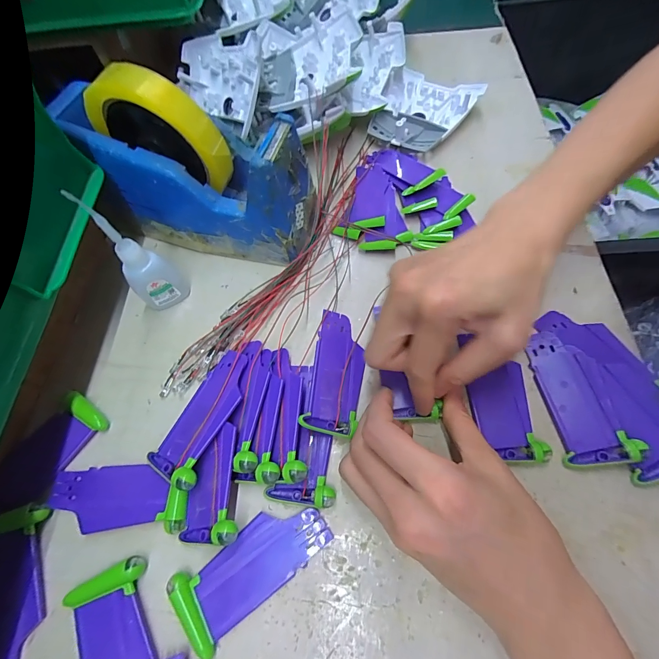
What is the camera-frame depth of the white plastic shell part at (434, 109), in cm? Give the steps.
Opposite edges: (367, 132), (486, 85)
Physical size across the view ≈ 13.4 cm
Size in the image = √((486 - 367)² + (132 - 85)²) = 128 px
Focal length ≈ 340 px
Depth = focal length · physical size / size in the image = 340 · 13.4 / 128 = 35.6 cm
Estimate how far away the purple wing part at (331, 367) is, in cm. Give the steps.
Opposite edges: (345, 315), (318, 432)
Physical size across the view ≈ 8.6 cm
Size in the image = √((345 - 318)² + (432 - 315)²) = 120 px
Depth = focal length · physical size / size in the image = 340 · 8.6 / 120 = 24.4 cm
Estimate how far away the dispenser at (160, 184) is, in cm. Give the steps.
Opposite edges: (53, 120), (307, 162)
Physical size across the view ≈ 20.0 cm
Size in the image = √((307 - 53)² + (162 - 120)²) = 257 px
Depth = focal length · physical size / size in the image = 340 · 20.0 / 257 = 26.5 cm
